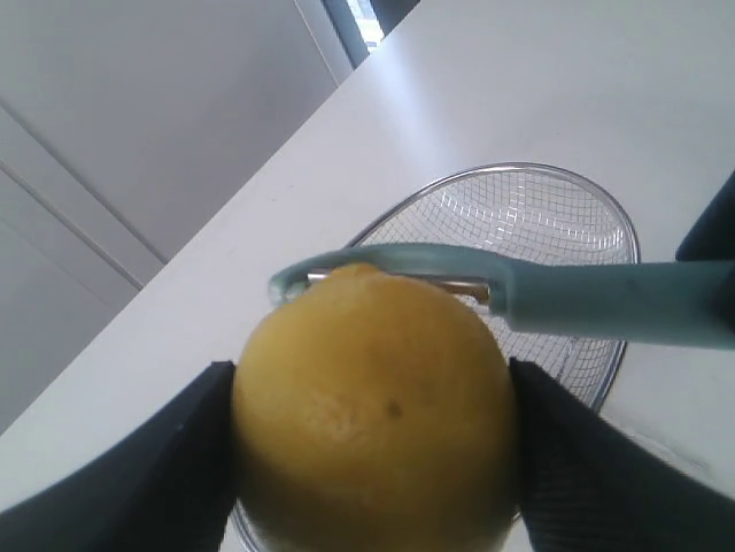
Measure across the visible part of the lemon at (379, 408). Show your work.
Real size ~ 5.0 cm
Edge pixels: (233, 408), (515, 408)
Apparent size = 515 - 233 = 282 px
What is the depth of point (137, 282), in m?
1.085
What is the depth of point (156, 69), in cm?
100.2
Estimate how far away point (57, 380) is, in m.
0.586
